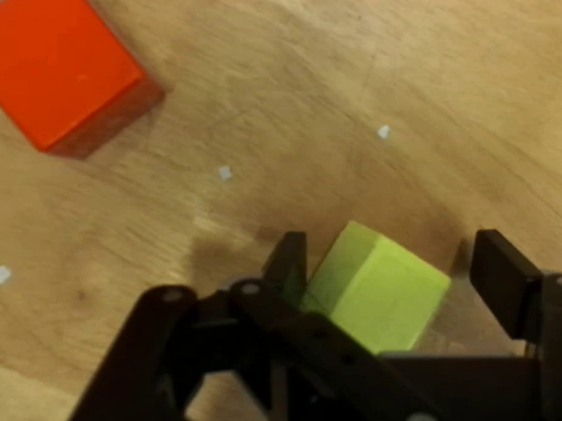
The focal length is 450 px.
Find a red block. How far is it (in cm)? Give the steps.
Position in the image: (43, 65)
Opposite edges: (5, 113), (106, 24)
Size in the image = √((106 - 5)² + (113 - 24)²) = 135 px
Real size ≈ 4.0 cm
Distance = focal length · real size / size in the image = 450 · 4.0 / 135 = 13.3 cm
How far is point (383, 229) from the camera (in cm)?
17.4
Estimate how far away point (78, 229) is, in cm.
16.1
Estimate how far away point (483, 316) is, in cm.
18.1
